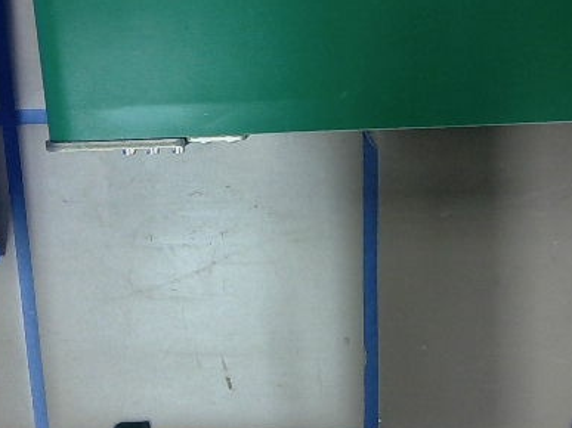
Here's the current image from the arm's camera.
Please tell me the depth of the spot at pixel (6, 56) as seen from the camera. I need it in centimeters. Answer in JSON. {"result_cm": 45}
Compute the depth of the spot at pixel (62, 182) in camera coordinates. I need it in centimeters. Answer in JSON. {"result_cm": 47}
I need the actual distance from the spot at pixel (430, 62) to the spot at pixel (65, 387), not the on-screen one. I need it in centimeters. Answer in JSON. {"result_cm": 34}
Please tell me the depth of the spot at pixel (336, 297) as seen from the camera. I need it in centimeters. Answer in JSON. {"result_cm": 48}
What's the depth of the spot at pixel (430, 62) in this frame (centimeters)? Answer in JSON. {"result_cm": 37}
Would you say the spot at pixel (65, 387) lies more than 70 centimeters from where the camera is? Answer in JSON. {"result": false}
